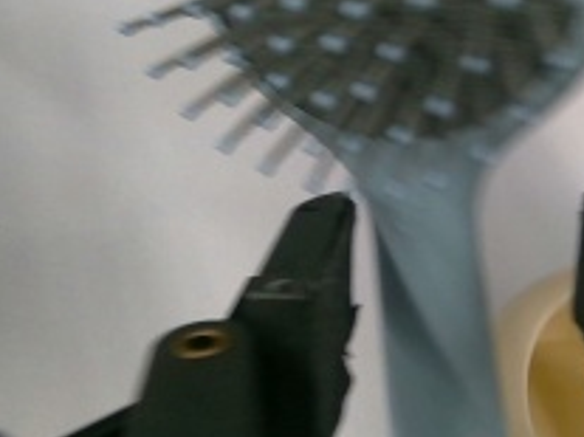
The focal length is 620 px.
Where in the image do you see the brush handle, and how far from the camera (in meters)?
(430, 322), 0.091 meters

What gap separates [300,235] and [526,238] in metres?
0.244

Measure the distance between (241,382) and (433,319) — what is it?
1.52 inches

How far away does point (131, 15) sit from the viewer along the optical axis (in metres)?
0.394

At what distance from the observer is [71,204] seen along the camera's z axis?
0.327 meters

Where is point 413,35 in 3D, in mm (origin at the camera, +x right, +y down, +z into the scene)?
(18, -27, 87)

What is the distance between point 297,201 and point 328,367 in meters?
0.246

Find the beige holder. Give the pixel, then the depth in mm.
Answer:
[557, 418], 202 mm

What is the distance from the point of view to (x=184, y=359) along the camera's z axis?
6.6 centimetres

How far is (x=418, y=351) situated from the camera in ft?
0.301

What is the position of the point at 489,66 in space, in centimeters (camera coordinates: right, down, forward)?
(2.9, -2.2, 8.5)

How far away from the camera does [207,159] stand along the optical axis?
33.8cm

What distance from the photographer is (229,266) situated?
1.001 feet

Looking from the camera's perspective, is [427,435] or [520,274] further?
[520,274]

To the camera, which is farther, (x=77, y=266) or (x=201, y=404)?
(x=77, y=266)

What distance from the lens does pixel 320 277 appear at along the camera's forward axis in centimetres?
7.7

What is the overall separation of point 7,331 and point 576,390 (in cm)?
24.0

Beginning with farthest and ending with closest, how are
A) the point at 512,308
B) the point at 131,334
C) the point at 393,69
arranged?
the point at 131,334, the point at 512,308, the point at 393,69

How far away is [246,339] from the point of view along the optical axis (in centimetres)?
6.9
